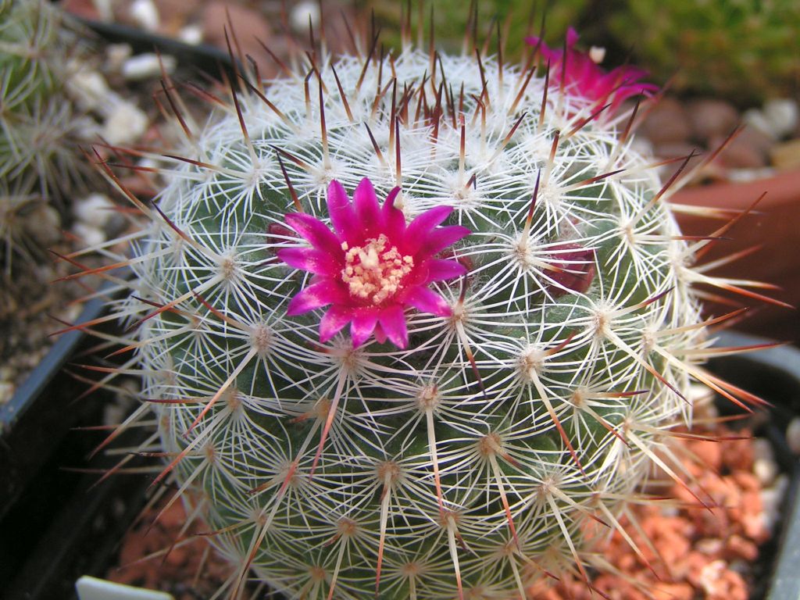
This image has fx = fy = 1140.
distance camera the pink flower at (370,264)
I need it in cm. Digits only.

11.9

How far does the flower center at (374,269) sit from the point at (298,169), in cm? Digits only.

1.9

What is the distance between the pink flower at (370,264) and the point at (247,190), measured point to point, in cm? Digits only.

2.2

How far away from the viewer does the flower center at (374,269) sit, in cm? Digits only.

11.9

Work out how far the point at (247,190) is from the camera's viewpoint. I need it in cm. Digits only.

13.2

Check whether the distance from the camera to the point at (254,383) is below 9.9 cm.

no

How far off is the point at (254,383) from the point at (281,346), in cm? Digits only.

0.6

